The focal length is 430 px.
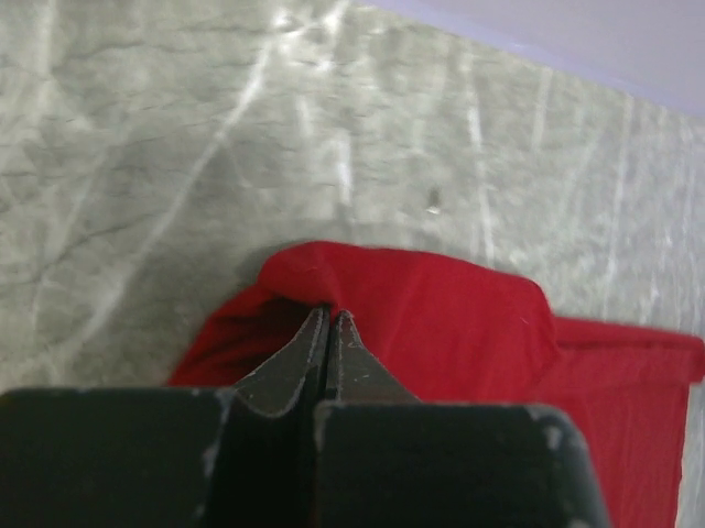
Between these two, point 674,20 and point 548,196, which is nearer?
point 548,196

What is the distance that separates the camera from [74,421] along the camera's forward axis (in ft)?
0.11

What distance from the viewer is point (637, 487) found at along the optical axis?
17.44 inches

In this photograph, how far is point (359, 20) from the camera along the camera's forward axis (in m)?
0.19

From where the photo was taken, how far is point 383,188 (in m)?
0.21

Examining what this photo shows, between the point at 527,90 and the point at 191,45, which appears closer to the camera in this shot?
the point at 191,45

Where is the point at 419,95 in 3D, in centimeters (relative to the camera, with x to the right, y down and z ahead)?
(3.5, -8.7, 21.8)

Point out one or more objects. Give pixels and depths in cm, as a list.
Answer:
- red cloth [462,318]: 23.8 cm

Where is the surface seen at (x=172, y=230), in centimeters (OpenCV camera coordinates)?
(-6.1, -1.2, 14.7)

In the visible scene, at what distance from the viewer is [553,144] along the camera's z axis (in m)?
0.30

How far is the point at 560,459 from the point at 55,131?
149mm

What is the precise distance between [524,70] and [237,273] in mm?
233

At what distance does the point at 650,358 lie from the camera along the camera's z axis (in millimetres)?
417

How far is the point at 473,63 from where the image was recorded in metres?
0.24

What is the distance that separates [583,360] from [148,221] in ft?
1.05

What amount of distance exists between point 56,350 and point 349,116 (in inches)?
5.60

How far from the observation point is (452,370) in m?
0.23

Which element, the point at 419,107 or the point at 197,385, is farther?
the point at 419,107
